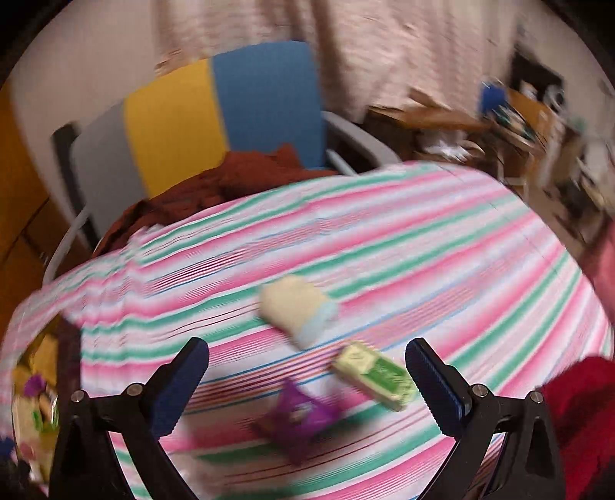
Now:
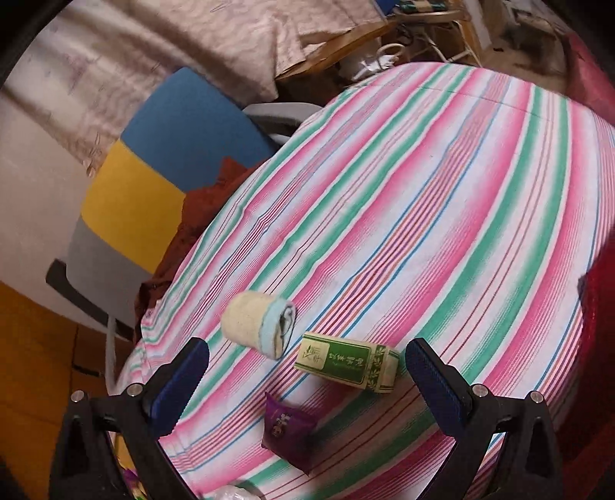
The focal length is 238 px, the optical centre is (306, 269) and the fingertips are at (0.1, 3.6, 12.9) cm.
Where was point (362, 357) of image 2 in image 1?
[403, 374]
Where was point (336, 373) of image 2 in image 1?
[374, 381]
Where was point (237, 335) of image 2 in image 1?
[277, 311]
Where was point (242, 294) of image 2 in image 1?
[290, 277]
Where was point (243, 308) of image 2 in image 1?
[294, 291]
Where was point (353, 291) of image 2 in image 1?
[392, 324]
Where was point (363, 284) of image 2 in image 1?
[401, 323]
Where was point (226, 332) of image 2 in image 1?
[266, 303]
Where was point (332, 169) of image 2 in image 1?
[399, 221]
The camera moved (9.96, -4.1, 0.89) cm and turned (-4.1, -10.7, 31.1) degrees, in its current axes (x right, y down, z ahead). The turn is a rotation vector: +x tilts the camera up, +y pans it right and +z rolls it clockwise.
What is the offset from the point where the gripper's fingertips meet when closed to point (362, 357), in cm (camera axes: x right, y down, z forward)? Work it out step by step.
Match in image 1: (403, 374)
Lens distortion: too large to triangulate
Estimated depth ≈ 14.4 cm
Right of the camera ≈ 3.7 cm
Down from the camera ≈ 5.7 cm
Offset = (right, down, depth) − fingertips = (3.7, 5.7, 14.4) − (0.1, 3.6, 12.9) = (3.6, 2.1, 1.5) cm
Between the fingers? no
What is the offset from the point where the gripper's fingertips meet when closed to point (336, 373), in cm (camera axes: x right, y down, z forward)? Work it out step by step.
Match in image 1: (374, 381)
Lens distortion: too large to triangulate
Estimated depth ≈ 14.9 cm
Right of the camera ≈ 2.0 cm
Down from the camera ≈ 7.0 cm
Offset = (right, down, depth) − fingertips = (2.0, 7.0, 14.9) − (0.1, 3.6, 12.9) = (1.9, 3.4, 2.0) cm
Between the fingers? no
